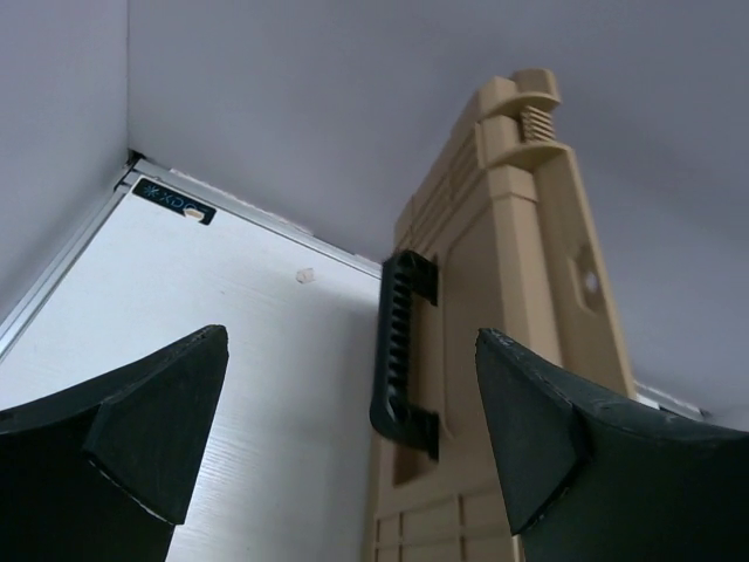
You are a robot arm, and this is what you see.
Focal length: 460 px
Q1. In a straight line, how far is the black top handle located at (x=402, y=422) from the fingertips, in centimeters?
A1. 15.1 cm.

